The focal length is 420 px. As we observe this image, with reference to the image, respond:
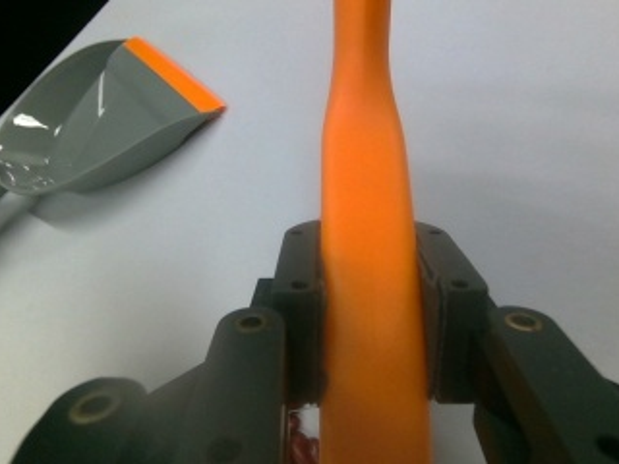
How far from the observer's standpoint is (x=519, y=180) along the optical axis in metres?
0.180

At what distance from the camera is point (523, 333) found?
6.5 cm

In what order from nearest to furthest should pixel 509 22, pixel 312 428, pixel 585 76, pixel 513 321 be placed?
pixel 513 321
pixel 312 428
pixel 585 76
pixel 509 22

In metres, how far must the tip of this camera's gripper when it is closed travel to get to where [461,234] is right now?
0.086

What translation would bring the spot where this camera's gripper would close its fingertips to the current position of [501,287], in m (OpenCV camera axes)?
(0.063, 0.013, 0.050)

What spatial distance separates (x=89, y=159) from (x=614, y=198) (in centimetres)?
33.7

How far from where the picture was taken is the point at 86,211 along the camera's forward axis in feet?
0.987

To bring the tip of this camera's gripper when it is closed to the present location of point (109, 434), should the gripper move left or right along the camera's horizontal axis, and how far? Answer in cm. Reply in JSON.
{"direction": "left", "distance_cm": 3.8}

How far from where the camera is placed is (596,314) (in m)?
0.145

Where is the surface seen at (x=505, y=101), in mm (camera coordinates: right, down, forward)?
(97, -64, 202)

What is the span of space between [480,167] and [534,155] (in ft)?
0.076

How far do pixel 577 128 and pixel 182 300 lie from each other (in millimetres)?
208

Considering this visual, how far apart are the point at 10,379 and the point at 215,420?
0.269 metres

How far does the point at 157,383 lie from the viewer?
0.207m

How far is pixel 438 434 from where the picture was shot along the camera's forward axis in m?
0.144

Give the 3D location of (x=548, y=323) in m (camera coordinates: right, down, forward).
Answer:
(0.039, 0.015, 0.067)

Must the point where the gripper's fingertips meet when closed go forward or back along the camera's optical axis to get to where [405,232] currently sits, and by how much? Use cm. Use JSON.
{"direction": "back", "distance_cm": 2.6}

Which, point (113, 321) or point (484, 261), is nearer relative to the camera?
point (484, 261)

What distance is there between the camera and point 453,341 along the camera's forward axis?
0.074m

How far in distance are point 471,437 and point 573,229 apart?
90 millimetres

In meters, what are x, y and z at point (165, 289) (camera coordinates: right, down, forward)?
(-0.079, 0.032, 0.235)

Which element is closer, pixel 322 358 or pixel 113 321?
pixel 322 358

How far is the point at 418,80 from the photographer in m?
0.232

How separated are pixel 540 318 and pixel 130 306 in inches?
8.75

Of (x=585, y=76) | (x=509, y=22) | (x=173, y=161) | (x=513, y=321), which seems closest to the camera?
(x=513, y=321)

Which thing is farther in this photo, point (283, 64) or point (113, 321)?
point (283, 64)

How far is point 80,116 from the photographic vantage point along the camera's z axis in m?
0.367
